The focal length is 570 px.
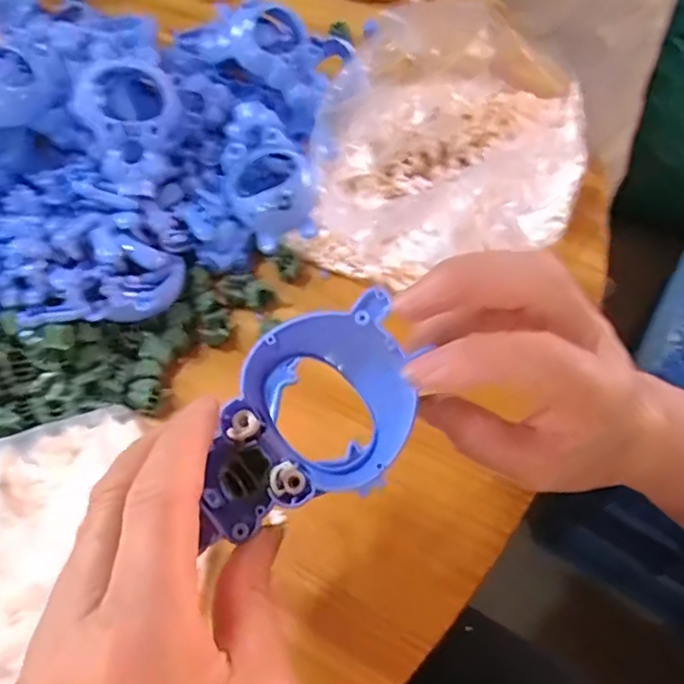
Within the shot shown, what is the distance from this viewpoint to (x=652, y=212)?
1.451 metres

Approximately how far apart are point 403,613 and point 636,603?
937mm

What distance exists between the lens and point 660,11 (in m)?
0.770

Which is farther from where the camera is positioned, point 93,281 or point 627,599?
point 627,599

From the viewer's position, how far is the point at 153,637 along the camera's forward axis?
128 mm

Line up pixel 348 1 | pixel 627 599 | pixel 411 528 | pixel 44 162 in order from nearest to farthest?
pixel 411 528
pixel 44 162
pixel 348 1
pixel 627 599

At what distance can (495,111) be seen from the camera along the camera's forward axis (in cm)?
45.8

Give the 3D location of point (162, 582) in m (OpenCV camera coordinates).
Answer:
(-0.042, 0.056, 0.134)

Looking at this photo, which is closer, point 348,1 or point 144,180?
point 144,180

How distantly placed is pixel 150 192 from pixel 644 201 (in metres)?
1.433

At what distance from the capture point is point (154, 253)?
0.357 m

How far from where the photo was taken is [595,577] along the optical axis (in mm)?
1026

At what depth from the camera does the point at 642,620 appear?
3.269 feet

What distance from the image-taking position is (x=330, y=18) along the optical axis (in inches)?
24.67

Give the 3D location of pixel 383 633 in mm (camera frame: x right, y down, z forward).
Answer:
(19, 132, 258)

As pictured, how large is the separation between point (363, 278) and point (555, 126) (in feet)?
0.607

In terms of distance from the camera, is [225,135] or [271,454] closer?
[271,454]

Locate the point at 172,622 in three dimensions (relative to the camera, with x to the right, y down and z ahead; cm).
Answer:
(-3.9, 6.5, 13.2)

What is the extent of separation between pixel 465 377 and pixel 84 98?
0.331 meters

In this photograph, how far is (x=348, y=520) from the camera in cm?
28.6

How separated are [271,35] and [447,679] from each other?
495 mm

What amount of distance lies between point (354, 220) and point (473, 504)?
7.59 inches

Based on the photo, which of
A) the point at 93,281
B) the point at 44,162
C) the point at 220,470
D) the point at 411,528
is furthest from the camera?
the point at 44,162
